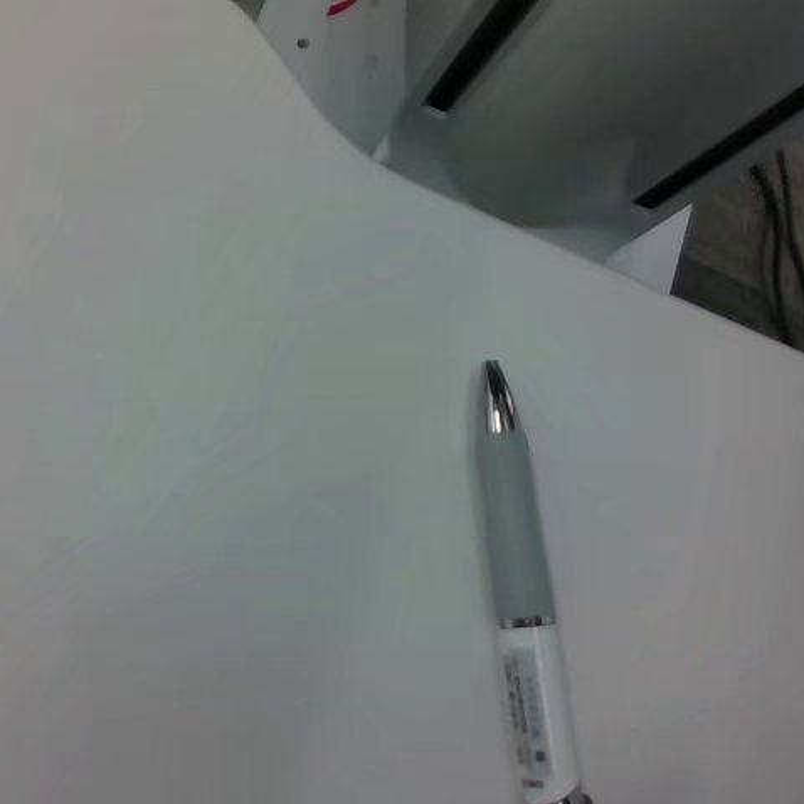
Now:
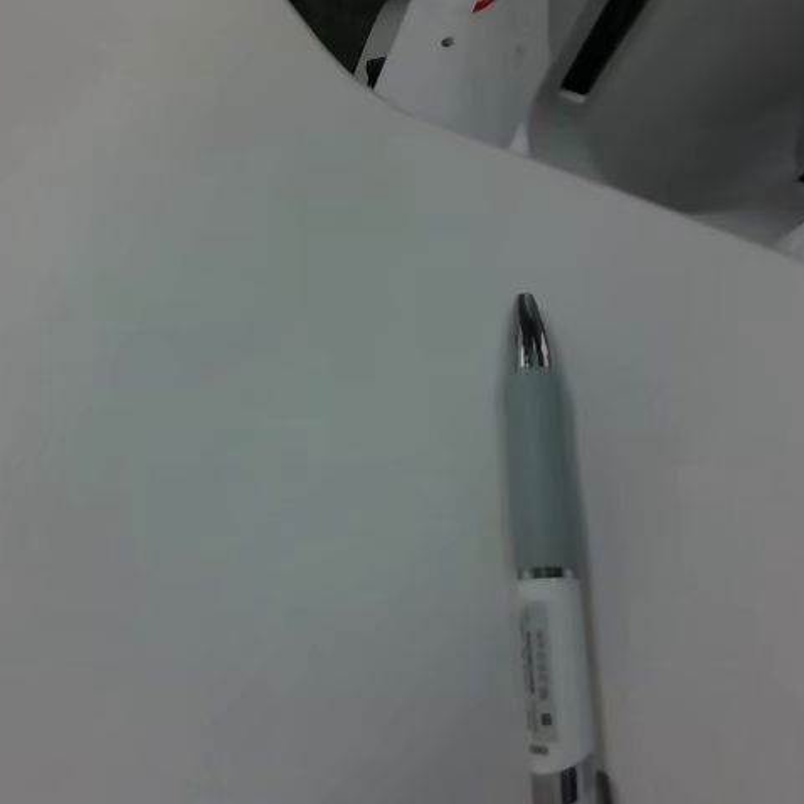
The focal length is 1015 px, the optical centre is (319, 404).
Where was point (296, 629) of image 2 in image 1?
[308, 683]
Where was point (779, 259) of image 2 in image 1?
[708, 329]
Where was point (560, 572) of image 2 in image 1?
[540, 621]
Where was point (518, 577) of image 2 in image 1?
[501, 625]
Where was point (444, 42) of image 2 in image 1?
[300, 43]
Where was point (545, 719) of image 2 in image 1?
[539, 756]
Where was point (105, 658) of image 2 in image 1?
[128, 721]
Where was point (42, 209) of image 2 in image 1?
[44, 269]
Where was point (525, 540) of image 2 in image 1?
[515, 592]
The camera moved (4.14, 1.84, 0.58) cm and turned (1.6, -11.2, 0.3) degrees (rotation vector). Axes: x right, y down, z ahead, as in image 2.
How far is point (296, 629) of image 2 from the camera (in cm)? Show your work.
Same point in image 1: (308, 683)
Lens distortion: small
Without the rotation = (308, 683) rotated by (-1.6, 11.2, -0.3) degrees = (511, 719)
Shift in x = 511 − 296 = 215 px
Pixels from centre = 511 − 319 = 192 px
Depth = (focal length × move right − pixels from centre × move ahead) / shift = (1015 × 4.14 − 192 × 0.58) / 215 = (4202.1 − 111.36) / 215 = 4090.74 / 215 = 19.0 cm
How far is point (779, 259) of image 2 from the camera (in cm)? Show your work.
Same point in image 1: (708, 329)
Lens distortion: small
Without the rotation = (708, 329) rotated by (-1.6, 11.2, -0.3) degrees = (956, 348)
Shift in x = 956 − 779 = 177 px
Pixels from centre = 956 − 319 = 637 px
Depth = (focal length × move right − pixels from centre × move ahead) / shift = (1015 × 4.14 − 637 × 0.58) / 177 = (4202.1 − 369.46) / 177 = 3832.64 / 177 = 21.7 cm
